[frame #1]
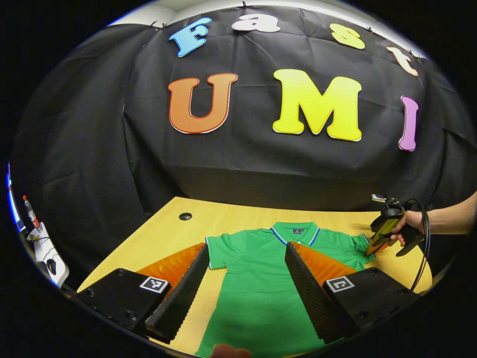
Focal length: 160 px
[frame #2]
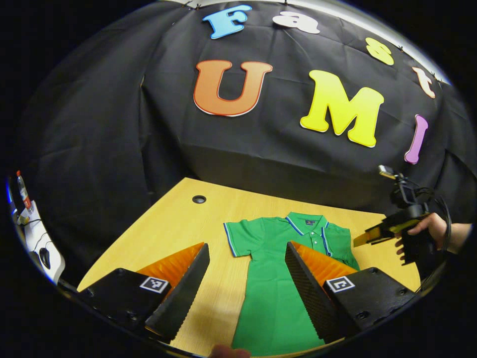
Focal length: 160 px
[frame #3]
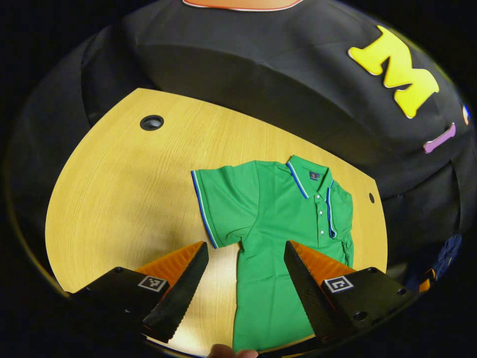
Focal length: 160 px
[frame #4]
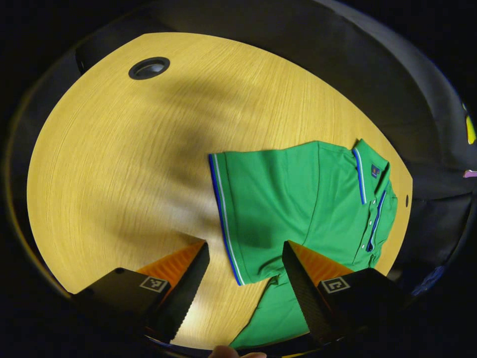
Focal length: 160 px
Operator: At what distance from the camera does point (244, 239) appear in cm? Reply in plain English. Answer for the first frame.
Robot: Looks like 45.4 cm.
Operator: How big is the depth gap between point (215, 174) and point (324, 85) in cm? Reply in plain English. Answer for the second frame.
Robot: That's about 24.8 cm.
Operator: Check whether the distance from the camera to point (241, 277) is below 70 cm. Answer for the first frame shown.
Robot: yes
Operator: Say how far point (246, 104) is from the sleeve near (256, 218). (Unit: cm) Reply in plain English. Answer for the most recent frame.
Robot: ~13.9 cm
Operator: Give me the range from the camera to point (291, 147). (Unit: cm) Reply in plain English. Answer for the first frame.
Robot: Its depth is about 54.7 cm.
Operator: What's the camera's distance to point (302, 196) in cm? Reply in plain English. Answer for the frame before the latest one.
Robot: Approximately 33.1 cm.
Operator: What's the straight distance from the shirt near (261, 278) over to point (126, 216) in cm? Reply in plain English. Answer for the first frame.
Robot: Roughly 77.6 cm in a straight line.
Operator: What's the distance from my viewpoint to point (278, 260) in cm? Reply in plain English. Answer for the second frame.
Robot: Maybe 35.1 cm.
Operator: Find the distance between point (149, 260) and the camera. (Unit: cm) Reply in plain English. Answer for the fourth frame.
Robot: Roughly 11.7 cm from the viewpoint.
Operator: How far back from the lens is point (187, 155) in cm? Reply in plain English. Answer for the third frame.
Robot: Depth: 28.9 cm.
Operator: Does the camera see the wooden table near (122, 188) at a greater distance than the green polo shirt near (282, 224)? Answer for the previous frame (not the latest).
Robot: no
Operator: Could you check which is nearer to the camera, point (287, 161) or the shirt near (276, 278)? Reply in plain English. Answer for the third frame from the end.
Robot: the shirt near (276, 278)
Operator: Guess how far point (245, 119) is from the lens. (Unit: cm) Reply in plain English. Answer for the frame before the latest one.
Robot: Roughly 40.1 cm from the viewpoint.
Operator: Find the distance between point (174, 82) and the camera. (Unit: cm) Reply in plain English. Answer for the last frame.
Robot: It's about 14.1 cm away.
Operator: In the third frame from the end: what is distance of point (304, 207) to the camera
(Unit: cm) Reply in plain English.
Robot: Around 61.3 cm.
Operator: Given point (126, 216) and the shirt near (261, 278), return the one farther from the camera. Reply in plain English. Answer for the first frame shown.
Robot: Point (126, 216), I'd say.
